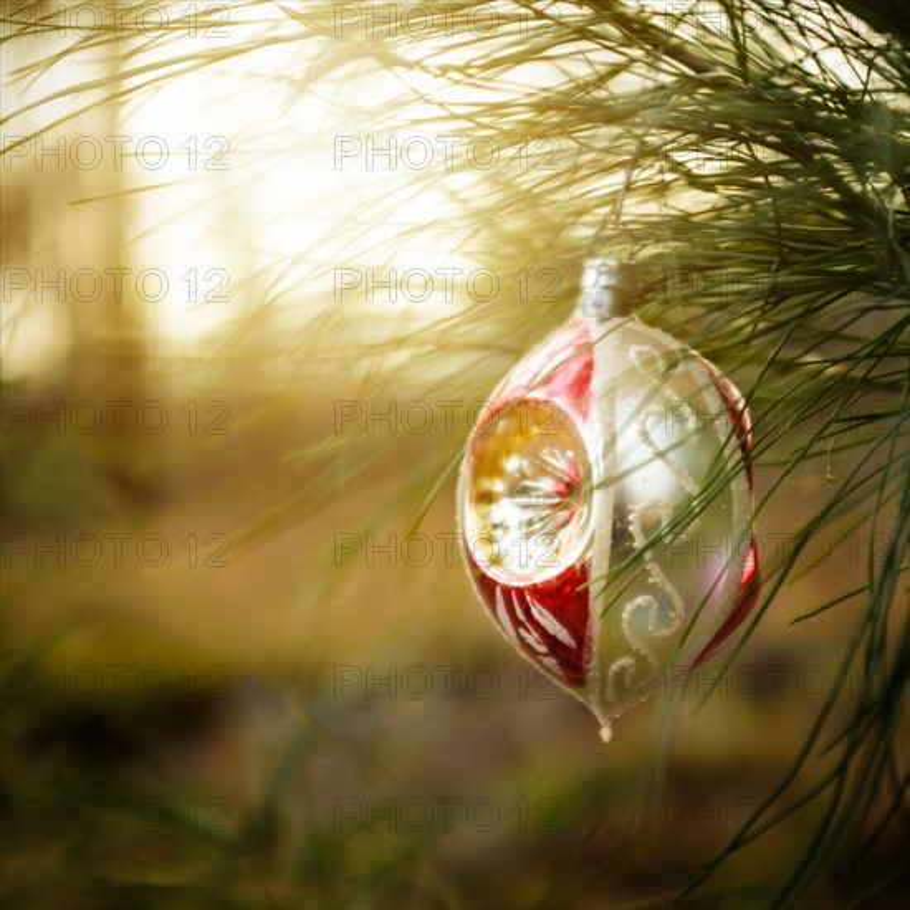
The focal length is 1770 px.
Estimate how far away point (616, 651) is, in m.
0.396
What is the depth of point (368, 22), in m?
0.362
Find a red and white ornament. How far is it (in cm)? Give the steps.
Location: (611, 505)
Edges: (604, 260), (608, 737)
Size in pixels = √((608 - 604)² + (737 - 260)²) = 477 px
Physical size ≈ 10.4 cm
Depth = focal length · physical size / size in pixels = 1770 · 10.4 / 477 = 38.6 cm
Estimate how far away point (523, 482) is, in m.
0.393
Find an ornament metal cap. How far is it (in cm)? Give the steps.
Location: (608, 288)
Edges: (586, 315), (629, 262)
Size in pixels = √((629 - 586)² + (315 - 262)²) = 68 px
Physical size ≈ 1.5 cm
Depth = focal length · physical size / size in pixels = 1770 · 1.5 / 68 = 39.0 cm
